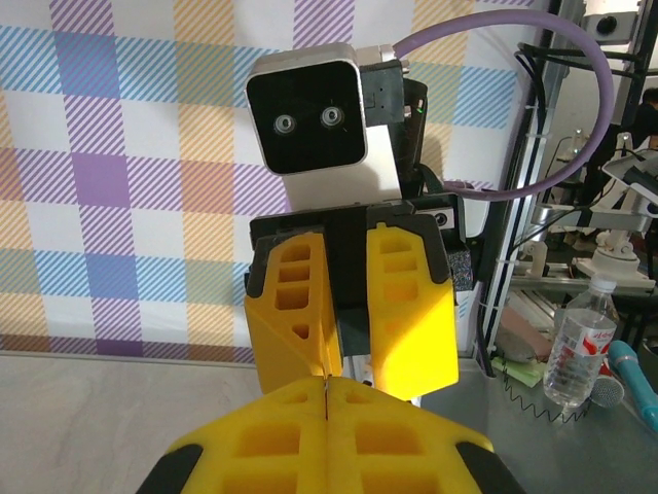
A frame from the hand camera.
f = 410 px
Is the point at (226, 284) less than 60 cm out from the lens? Reply YES or NO.
NO
From the point at (381, 101), how far is the point at (363, 242)? Report lengths in cm.
Roughly 5.6 cm in a straight line.
what is distance of the point at (199, 307) to the camera
Report lengths in cm.
Approximately 75.5 cm.
depth from camera for the point at (34, 386)
Report lengths in cm.
Depth: 61.9 cm.
